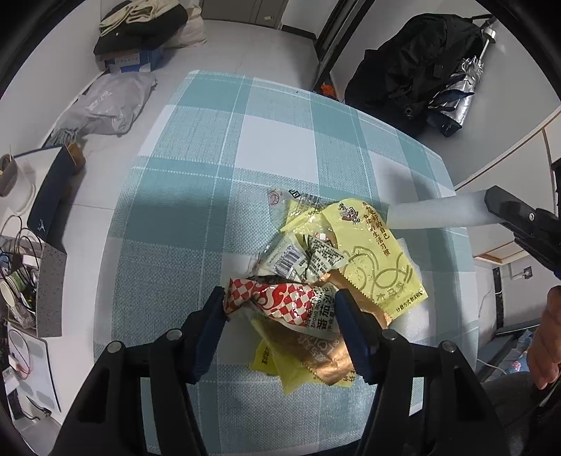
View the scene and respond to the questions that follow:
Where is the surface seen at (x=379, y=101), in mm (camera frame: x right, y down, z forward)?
(215, -297, 362)

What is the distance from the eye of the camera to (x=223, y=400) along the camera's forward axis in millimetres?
104

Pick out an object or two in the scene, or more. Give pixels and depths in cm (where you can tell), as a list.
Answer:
- cluttered side desk (21,267)
- checked tablecloth (245,151): 16.9 cm
- red-and-white checked wrapper (281,302): 10.5 cm
- white foam sheet (438,214)
- big yellow packet (372,253): 14.9 cm
- box (129,61)

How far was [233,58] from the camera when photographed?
90.5cm

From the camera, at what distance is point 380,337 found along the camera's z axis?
0.236 feet

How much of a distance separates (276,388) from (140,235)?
0.442 feet

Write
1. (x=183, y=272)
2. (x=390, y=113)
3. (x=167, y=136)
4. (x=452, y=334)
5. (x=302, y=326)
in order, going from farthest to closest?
(x=390, y=113)
(x=452, y=334)
(x=167, y=136)
(x=183, y=272)
(x=302, y=326)

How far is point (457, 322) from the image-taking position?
7.39 inches

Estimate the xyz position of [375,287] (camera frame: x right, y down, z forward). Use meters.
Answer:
(0.068, 0.034, 0.140)

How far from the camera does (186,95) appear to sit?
0.17m

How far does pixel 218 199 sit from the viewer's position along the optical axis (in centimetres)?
14.7

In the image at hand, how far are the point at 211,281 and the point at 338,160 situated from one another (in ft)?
0.53

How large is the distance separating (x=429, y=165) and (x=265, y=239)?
0.30m

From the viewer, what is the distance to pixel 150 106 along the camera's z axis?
2.081ft

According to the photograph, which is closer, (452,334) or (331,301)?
(331,301)

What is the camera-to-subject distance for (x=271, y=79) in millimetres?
904

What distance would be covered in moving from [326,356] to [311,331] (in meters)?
0.02

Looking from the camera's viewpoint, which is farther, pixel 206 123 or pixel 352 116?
pixel 352 116
